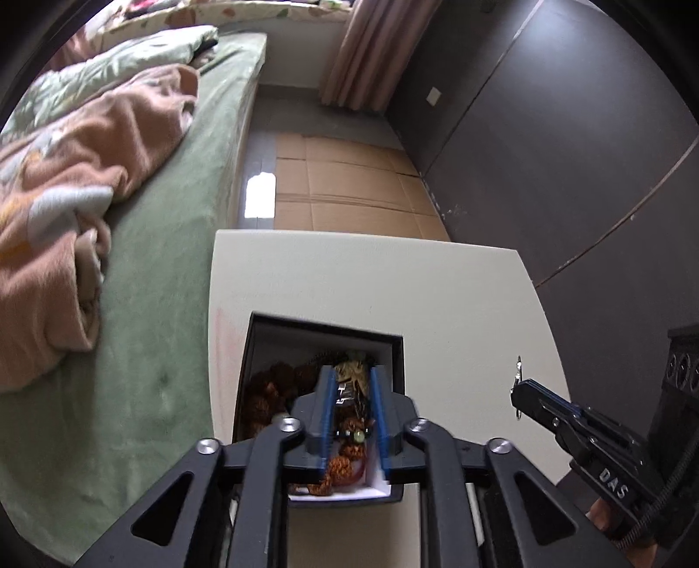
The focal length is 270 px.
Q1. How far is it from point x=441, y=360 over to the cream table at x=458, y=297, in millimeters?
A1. around 85 mm

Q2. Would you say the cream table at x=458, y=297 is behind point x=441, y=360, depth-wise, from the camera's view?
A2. yep

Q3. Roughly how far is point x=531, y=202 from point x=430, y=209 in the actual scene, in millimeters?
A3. around 496 mm

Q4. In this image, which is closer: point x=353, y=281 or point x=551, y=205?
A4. point x=353, y=281

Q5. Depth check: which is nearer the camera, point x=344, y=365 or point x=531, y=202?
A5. point x=344, y=365

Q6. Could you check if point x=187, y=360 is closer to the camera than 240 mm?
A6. yep

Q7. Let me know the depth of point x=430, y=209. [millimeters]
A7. around 1089 mm

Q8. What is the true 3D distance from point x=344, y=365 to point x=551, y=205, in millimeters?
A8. around 772 mm

